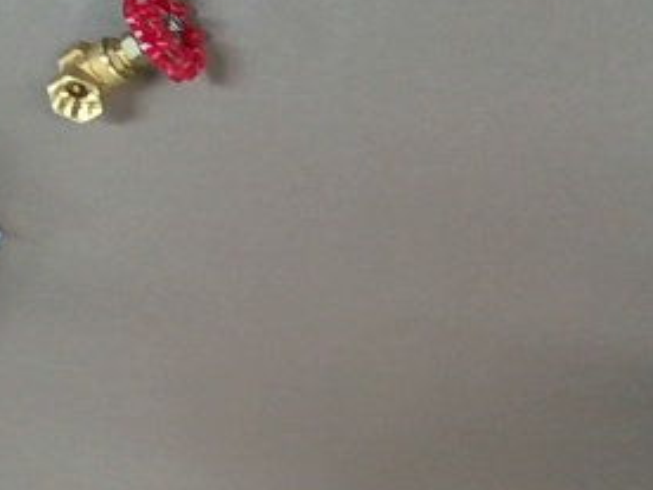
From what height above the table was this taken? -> ~46.8cm
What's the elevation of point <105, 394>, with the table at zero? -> ~0.0cm
